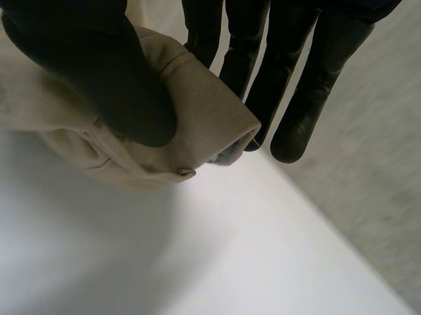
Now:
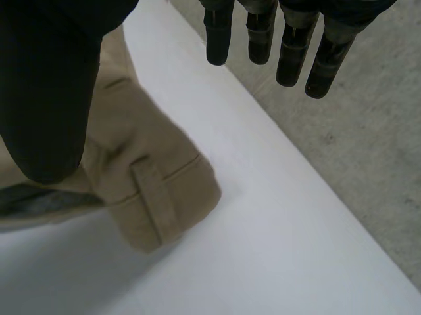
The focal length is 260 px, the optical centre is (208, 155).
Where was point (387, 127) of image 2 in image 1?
[361, 149]
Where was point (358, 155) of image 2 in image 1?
[338, 176]
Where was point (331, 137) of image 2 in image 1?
[313, 161]
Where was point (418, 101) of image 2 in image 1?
[383, 125]
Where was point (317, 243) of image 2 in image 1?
[305, 255]
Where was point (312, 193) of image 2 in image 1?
[299, 212]
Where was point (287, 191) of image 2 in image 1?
[274, 209]
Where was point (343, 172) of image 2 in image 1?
[327, 193]
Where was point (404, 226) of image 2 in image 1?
[388, 241]
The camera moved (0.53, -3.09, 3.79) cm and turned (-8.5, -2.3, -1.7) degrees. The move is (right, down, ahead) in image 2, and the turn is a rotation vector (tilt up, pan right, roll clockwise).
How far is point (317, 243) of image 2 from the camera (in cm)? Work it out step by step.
Match in image 1: (305, 255)
Lens distortion: small
Corrected for the turn = (305, 255) rotated by (8.5, 2.3, 1.7) degrees = (310, 217)
Shift in y = 217 - 243 = -26 px
Pixels from centre = 217 - 155 = 62 px
Depth = (focal length × move down - pixels from centre × move ahead) / shift = (260 × (-3.09) - 62 × 3.79) / (-26) = (-803.4 - 234.98) / (-26) = -1038.38 / (-26) = 39.9 cm
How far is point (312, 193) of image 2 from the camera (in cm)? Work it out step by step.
Match in image 1: (299, 212)
Lens distortion: small
Corrected for the turn = (299, 212) rotated by (8.5, 2.3, 1.7) degrees = (308, 176)
Shift in y = 176 - 193 = -17 px
Pixels from centre = 176 - 155 = 21 px
Depth = (focal length × move down - pixels from centre × move ahead) / shift = (260 × (-3.09) - 21 × 3.79) / (-17) = (-803.4 - 79.59) / (-17) = -882.99 / (-17) = 51.9 cm
